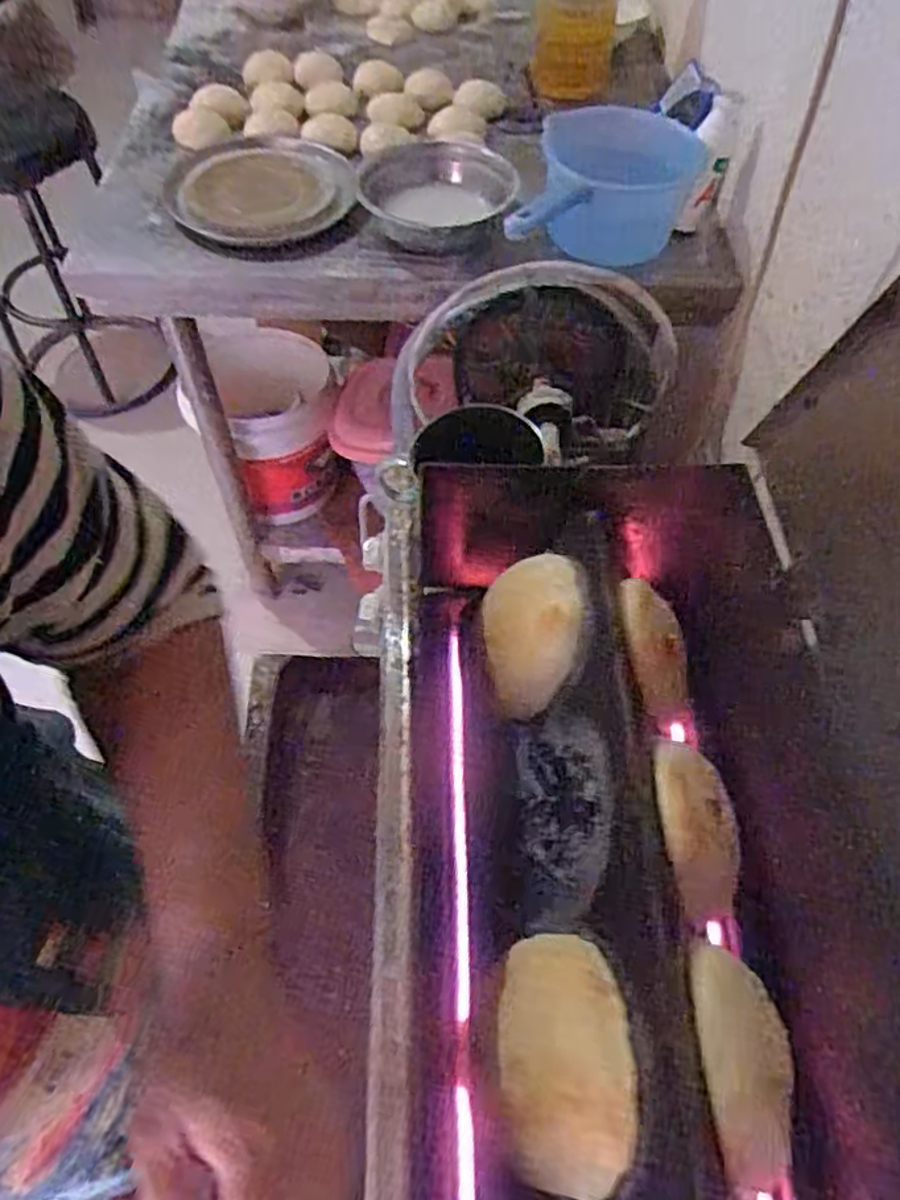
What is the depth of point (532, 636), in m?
0.60
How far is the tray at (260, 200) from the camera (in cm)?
95.3
